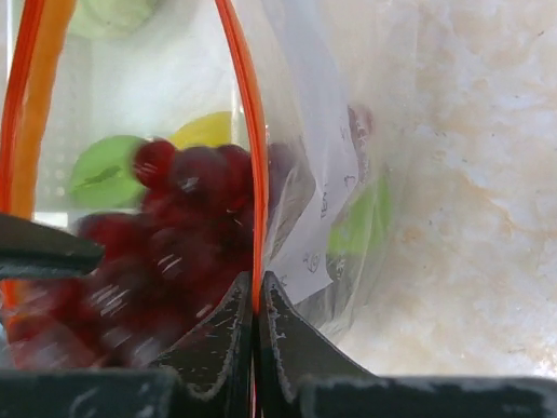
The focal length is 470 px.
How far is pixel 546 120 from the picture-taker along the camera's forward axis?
29.7 cm

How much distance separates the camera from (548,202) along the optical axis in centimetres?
29.6

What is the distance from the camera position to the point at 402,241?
0.331 m

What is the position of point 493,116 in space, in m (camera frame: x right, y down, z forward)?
(0.141, -0.061, 0.309)

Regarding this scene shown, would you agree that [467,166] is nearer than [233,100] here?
Yes

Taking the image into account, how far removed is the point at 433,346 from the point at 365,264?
72mm

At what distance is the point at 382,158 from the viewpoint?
33.7 cm

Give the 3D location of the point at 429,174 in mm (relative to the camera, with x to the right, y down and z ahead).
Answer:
(104, -24, 324)

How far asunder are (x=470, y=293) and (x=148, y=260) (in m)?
0.234

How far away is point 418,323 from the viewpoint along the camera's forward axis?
0.326m

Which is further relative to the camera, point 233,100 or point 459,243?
point 233,100

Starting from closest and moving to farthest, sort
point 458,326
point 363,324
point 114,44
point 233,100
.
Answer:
point 458,326
point 363,324
point 233,100
point 114,44

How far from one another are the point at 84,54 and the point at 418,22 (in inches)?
11.75

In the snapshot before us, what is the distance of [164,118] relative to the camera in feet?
1.335

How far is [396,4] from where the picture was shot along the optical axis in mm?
334

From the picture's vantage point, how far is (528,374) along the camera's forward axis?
299 mm

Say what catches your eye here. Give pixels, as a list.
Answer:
- zipper [253, 115]

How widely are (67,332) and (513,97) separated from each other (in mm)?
293
